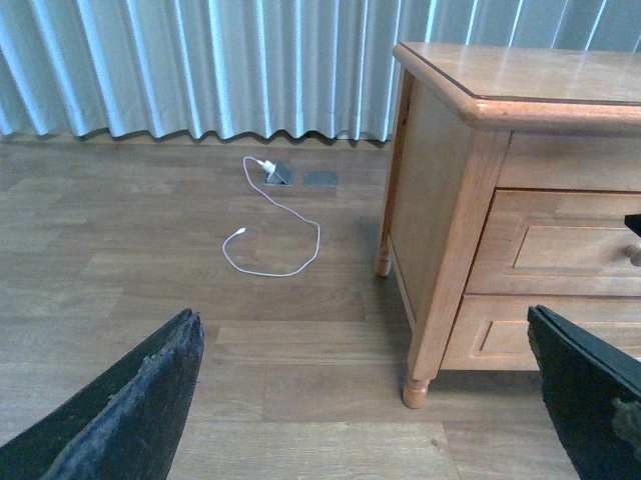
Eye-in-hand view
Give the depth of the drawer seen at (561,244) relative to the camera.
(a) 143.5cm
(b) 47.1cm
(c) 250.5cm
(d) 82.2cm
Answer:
(b)
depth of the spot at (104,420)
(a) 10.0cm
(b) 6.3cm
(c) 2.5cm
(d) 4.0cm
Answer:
(b)
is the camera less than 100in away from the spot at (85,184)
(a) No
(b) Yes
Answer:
(b)
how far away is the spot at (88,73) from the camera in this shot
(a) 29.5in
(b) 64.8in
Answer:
(b)
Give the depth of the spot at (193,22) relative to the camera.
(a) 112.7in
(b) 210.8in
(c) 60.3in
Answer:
(c)
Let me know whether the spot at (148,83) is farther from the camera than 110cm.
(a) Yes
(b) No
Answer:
(a)
